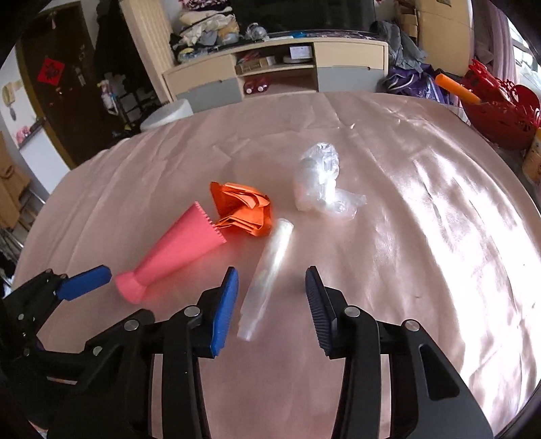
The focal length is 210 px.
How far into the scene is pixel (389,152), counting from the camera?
Depth: 7.4 inches.

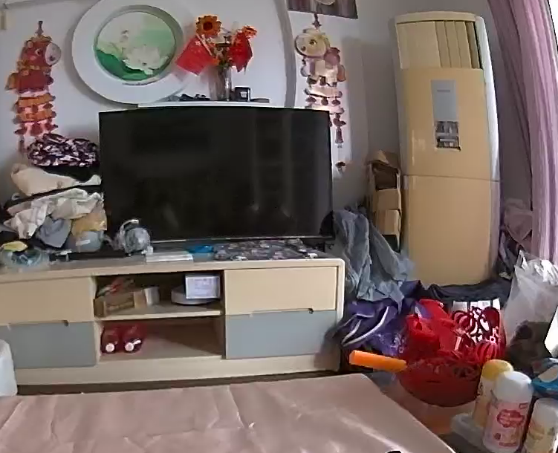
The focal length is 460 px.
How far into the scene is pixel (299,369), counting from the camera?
Depth: 70.8 inches.

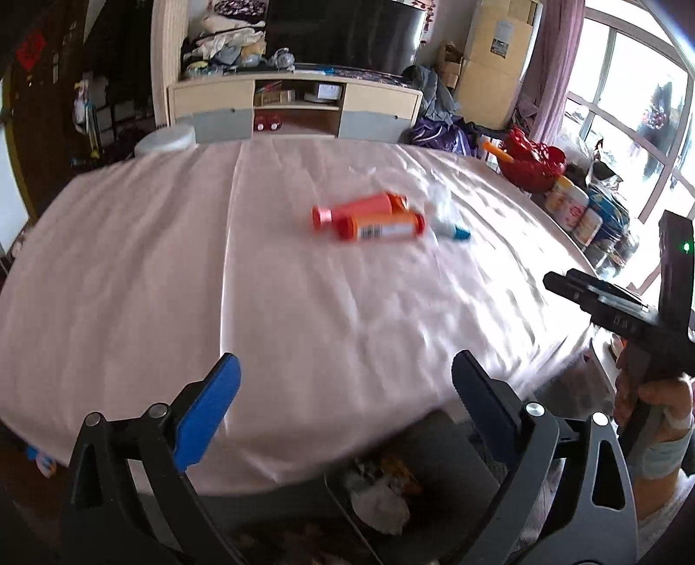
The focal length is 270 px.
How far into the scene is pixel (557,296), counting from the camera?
Depth: 11.5 inches.

